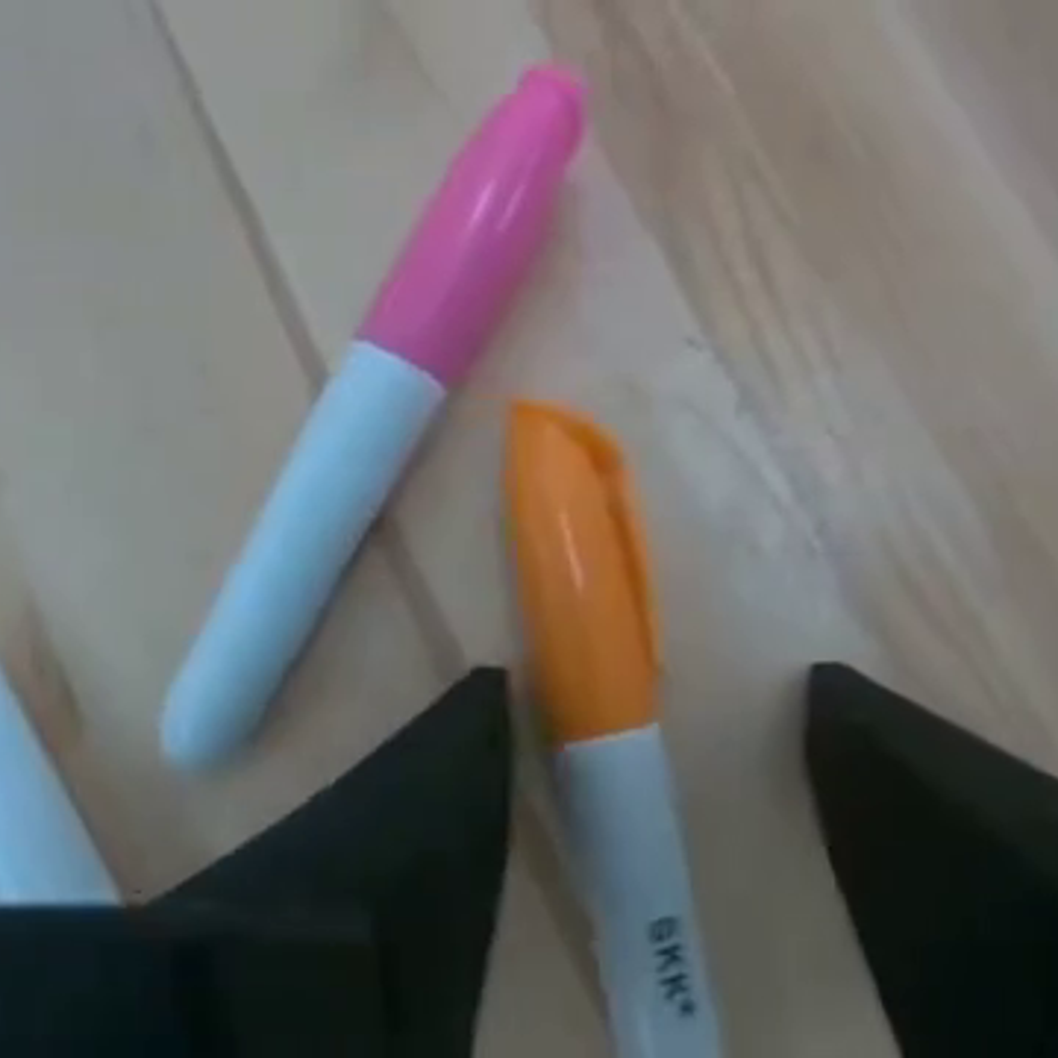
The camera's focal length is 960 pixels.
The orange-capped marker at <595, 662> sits 9.0cm from the camera.
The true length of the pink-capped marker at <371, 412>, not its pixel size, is 7.9cm.
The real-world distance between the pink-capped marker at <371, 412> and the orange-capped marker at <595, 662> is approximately 3.2cm.
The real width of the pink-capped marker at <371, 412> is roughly 1.1cm.
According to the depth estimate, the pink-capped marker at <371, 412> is 9.3cm from the camera.
